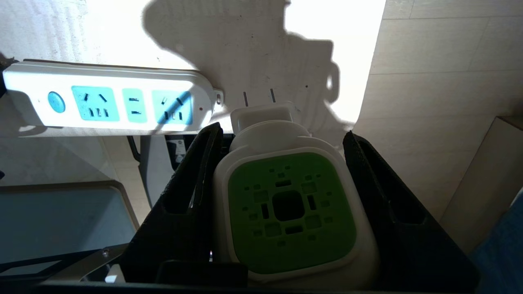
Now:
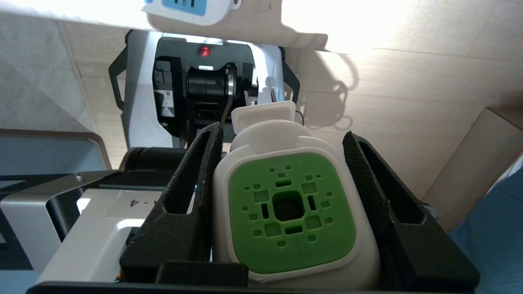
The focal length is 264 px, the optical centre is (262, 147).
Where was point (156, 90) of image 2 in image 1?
[168, 141]
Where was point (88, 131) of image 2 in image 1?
[110, 179]
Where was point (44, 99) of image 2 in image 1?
[69, 154]
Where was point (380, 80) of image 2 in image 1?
[383, 103]
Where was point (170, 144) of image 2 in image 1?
hidden
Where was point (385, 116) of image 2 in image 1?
[393, 136]
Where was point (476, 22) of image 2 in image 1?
[470, 39]
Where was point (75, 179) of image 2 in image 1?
[102, 255]
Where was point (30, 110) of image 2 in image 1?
[57, 165]
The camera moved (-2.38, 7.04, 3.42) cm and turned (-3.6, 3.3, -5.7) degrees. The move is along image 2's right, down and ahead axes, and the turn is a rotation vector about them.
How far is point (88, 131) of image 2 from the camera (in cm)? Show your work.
In image 1: (110, 179)
Lens distortion: small
With the camera's turn undone = (110, 179) rotated by (3.6, -3.3, 5.7) degrees = (88, 147)
Parallax in y = 147 - 131 = 16 px
Pixels from centre = 147 - 147 = 0 px
Depth = (focal length * move down - pixels from centre * move ahead) / parallax = (264 * 7.04 - 0 * 3.42) / 16 = (1858.56 - 0) / 16 = 1858.56 / 16 = 116.2 cm
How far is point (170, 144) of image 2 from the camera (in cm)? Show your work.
In image 1: hidden, so can't triangulate
Depth by eye: about 93.4 cm
